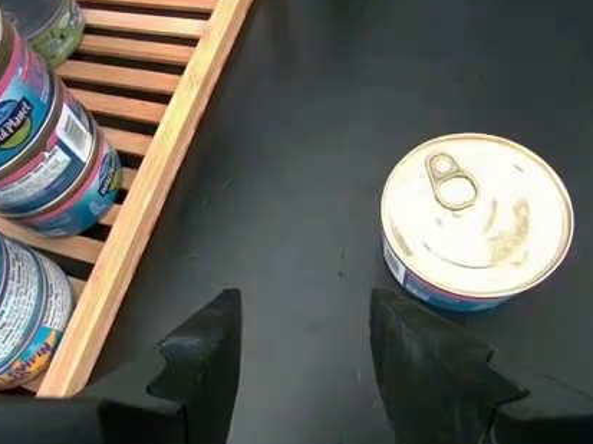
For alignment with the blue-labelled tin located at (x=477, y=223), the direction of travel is right.
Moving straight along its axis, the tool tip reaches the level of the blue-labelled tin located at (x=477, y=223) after ten centimetres.
